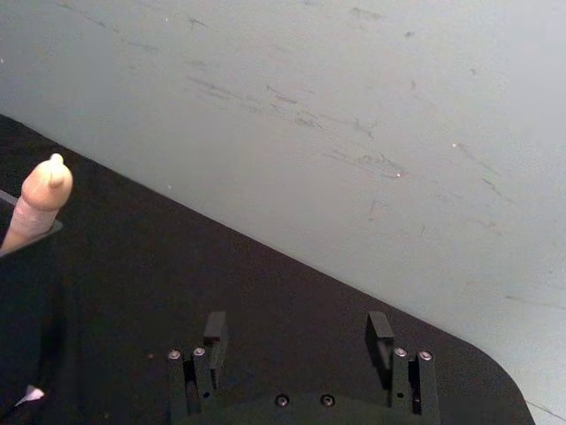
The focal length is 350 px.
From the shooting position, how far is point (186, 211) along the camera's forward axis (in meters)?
0.449

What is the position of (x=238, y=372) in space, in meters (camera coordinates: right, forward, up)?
(-0.036, 0.290, -0.133)

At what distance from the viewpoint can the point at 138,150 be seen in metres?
0.467

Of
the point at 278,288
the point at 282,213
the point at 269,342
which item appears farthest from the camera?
the point at 282,213

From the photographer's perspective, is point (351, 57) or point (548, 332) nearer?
point (351, 57)

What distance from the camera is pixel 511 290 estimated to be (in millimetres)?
394

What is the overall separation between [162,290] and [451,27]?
367 millimetres

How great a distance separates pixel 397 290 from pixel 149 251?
298 mm

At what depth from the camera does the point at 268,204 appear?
1.451 feet

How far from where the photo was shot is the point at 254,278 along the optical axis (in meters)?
0.386

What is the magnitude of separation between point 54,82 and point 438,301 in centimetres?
57.6

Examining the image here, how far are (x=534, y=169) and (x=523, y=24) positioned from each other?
13.5 centimetres

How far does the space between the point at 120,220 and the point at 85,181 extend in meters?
0.086

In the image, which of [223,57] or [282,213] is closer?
[223,57]

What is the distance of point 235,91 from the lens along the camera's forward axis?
40.3cm

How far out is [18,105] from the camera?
1.631 feet

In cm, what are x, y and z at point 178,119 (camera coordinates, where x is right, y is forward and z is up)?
(-12.9, 43.5, 11.7)

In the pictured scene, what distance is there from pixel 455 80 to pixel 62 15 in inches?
18.33

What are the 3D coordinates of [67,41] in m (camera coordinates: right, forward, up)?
(-0.272, 0.440, 0.219)

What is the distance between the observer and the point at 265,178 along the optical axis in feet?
1.411

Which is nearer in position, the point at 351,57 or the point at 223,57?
the point at 351,57

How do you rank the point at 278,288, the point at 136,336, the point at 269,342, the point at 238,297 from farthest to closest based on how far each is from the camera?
1. the point at 278,288
2. the point at 238,297
3. the point at 269,342
4. the point at 136,336

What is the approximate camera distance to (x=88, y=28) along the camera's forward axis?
16.76 inches
